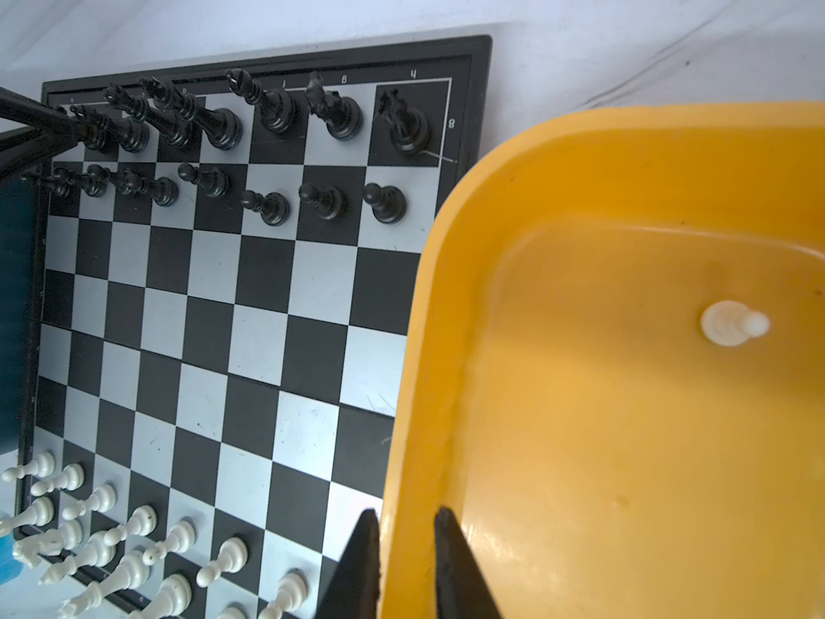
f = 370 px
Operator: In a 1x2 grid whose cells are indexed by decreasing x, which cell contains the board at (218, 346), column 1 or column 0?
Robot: column 1
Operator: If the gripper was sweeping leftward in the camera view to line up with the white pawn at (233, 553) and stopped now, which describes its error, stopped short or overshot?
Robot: stopped short
